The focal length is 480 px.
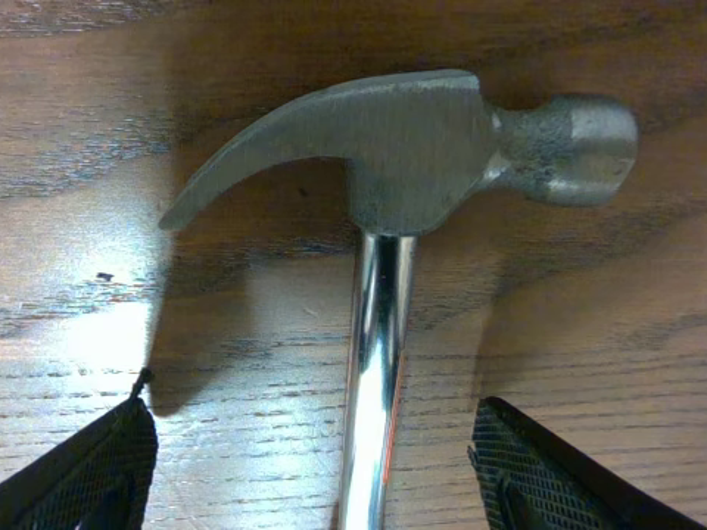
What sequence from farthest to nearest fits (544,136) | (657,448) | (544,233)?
(657,448) > (544,233) > (544,136)

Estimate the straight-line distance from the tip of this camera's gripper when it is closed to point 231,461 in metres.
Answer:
0.024

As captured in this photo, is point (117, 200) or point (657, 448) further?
point (657, 448)

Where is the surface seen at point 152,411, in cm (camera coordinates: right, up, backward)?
(-4.3, -3.1, -9.9)

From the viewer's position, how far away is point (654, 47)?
0.257ft

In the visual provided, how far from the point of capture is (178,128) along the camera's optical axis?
3.01 inches

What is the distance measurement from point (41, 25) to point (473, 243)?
0.079 metres

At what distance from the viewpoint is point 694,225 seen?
91 millimetres

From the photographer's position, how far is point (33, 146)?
0.075 metres

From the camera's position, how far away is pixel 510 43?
0.249ft

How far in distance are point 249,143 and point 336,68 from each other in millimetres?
19

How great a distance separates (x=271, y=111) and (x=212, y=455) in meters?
0.077

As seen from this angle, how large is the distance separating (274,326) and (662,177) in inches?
2.92

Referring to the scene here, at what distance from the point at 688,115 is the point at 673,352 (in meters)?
0.048

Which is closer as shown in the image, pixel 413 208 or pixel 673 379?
pixel 413 208

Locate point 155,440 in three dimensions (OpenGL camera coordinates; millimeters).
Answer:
(-40, -36, -94)

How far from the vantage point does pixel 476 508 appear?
117 millimetres

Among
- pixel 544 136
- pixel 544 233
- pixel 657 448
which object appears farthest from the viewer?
pixel 657 448

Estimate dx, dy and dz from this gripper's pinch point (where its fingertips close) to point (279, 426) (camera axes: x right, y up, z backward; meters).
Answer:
(-0.007, -0.001, -0.008)

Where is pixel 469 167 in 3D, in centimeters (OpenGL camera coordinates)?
(1.6, 1.4, -6.7)

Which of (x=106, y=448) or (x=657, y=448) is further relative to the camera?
(x=657, y=448)

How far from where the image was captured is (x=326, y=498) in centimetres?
11.3

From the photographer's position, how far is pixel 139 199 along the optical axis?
0.264 feet

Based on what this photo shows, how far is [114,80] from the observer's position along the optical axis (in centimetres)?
7.3

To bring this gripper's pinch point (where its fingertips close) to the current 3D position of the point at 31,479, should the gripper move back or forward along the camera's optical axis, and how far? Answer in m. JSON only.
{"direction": "back", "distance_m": 0.036}

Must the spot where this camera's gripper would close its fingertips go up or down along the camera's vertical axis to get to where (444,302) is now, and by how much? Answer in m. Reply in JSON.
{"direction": "up", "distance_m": 0.027}
